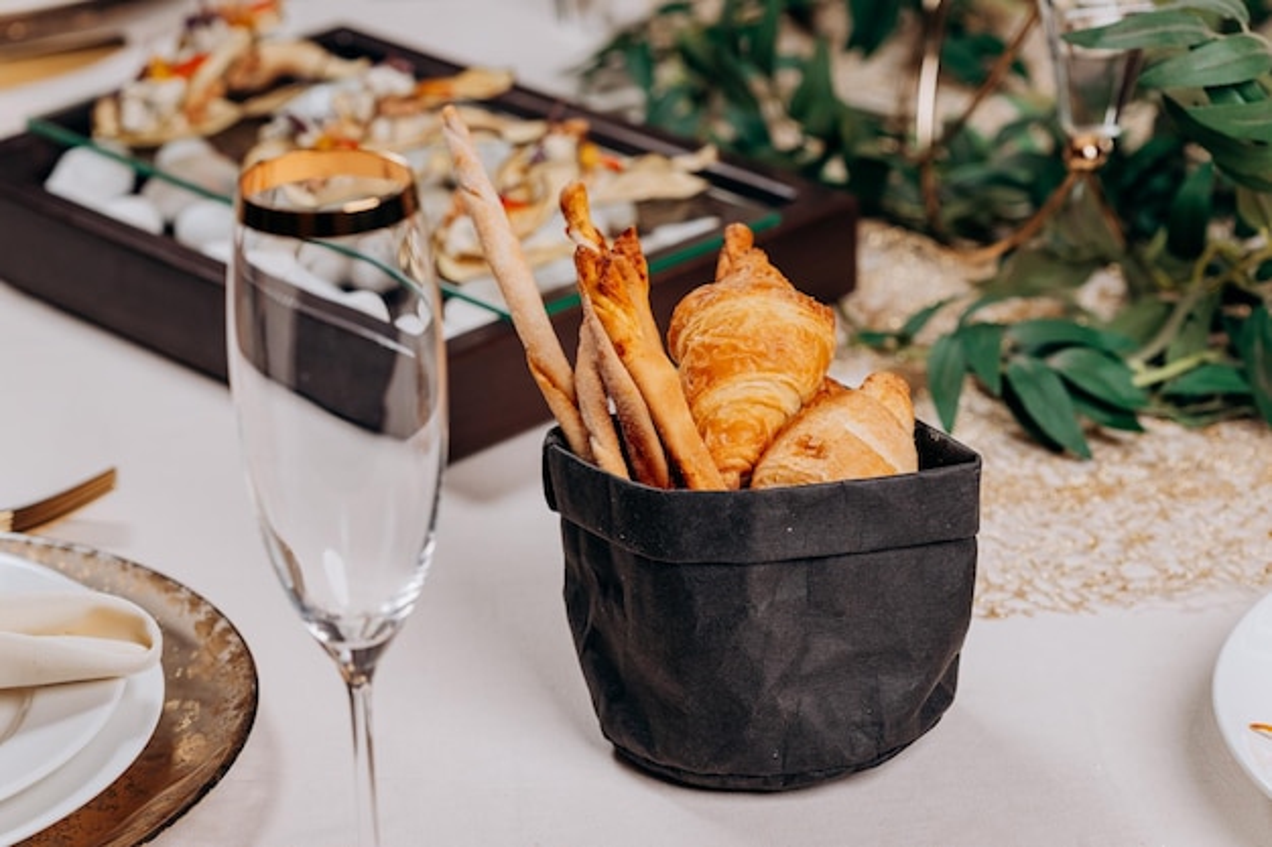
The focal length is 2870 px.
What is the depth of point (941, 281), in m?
1.426
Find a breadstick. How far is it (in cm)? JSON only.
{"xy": [515, 281], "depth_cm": 93.2}
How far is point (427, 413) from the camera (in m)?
0.834
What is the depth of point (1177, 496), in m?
1.181
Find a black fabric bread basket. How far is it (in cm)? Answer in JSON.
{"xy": [771, 614], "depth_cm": 92.9}
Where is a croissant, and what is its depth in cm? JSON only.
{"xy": [748, 354], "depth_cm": 97.7}
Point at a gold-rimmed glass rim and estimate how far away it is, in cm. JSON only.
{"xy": [322, 171], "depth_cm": 82.4}
